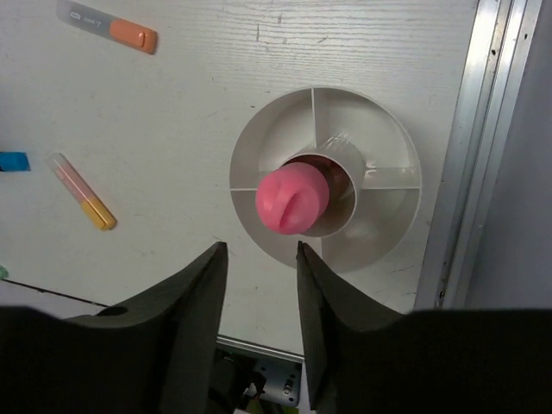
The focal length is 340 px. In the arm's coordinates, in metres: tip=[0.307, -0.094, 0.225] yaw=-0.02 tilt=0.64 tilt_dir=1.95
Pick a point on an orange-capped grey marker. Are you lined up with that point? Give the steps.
Orange-capped grey marker: at (104, 25)
Where the gripper would land if it went straight down: (291, 214)
Offset right in the picture ≈ -0.242 m
Offset up in the picture ≈ 0.142 m
Picture right, in the arm's axes = (cos(yaw), sin(yaw)) = (cos(-0.02), sin(-0.02)) = (1.000, -0.020)
Picture up, in the arm's axes = (-sin(yaw), cos(yaw)) = (0.020, 1.000)
Move = offset right · picture right + offset up · picture up = -0.242 · (1.000, -0.020) + 0.142 · (0.020, 1.000) = (-0.239, 0.147) m
Target = tip + move = (0.307, -0.094) + (-0.239, 0.147) = (0.068, 0.053) m
Length of the move = √((-0.239)² + 0.147²) = 0.281 m
Lined up (within 0.02 m)? 0.281 ≥ 0.02, so no
